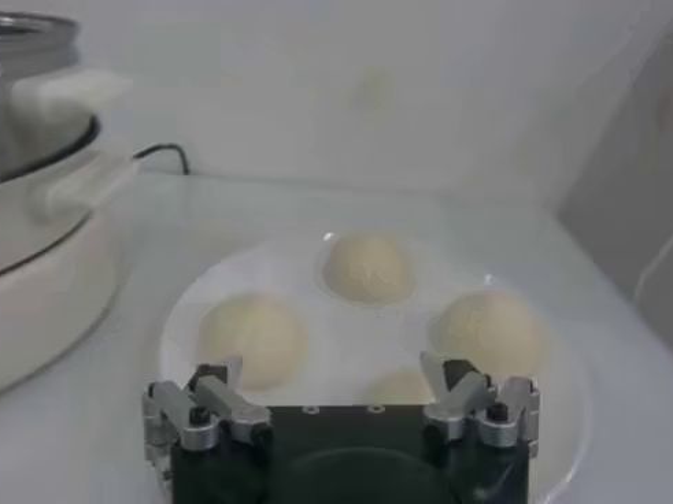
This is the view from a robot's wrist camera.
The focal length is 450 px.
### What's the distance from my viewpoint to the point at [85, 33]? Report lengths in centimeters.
Roughly 55.0 centimeters.

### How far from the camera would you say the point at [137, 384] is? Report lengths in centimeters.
I'd estimate 31.9 centimeters.

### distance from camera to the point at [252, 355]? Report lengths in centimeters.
Maybe 33.2 centimeters.

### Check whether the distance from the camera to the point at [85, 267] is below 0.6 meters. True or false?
True.

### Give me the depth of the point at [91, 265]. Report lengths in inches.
13.4 inches from the camera.

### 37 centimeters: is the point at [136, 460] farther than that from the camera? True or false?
False.

